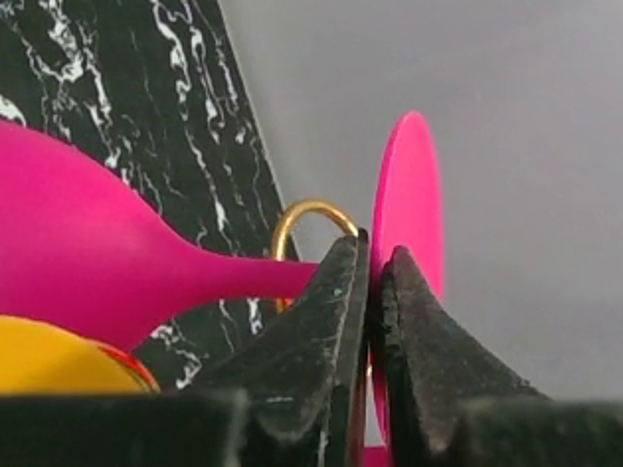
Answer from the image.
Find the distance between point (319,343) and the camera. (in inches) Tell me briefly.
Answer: It's roughly 3.7in from the lens.
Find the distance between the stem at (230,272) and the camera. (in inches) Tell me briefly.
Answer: It's roughly 6.0in from the lens.
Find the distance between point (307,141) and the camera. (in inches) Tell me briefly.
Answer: It's roughly 34.3in from the lens.
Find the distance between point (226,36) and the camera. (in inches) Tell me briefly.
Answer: It's roughly 32.9in from the lens.
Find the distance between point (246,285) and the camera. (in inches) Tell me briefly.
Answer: It's roughly 6.0in from the lens.
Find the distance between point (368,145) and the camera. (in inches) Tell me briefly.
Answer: It's roughly 32.9in from the lens.
